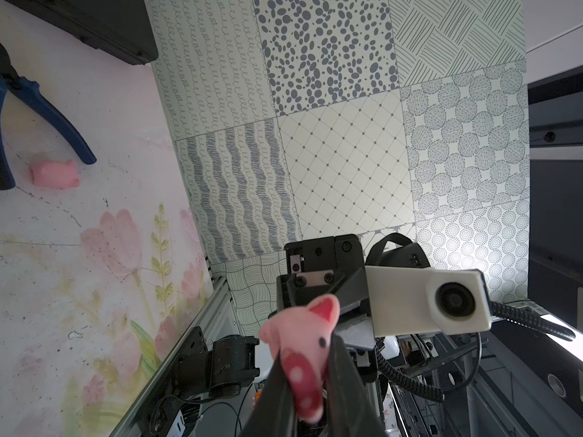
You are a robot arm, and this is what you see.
What is the distance that the fingertips are from the pliers at pixel (24, 98)? (Unit: millimeters) No need to be exact. 419
